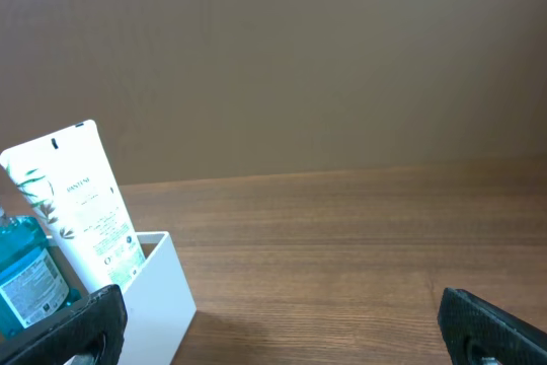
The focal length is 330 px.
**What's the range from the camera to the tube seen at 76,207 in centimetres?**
24.6 cm

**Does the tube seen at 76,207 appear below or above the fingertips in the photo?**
above

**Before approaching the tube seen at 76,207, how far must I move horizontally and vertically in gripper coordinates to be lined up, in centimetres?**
16.3 cm to the left and 4.9 cm down

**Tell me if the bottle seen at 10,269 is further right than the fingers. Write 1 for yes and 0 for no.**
0

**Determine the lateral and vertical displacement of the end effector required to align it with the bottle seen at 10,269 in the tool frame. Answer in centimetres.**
24.4 cm to the left and 11.5 cm down

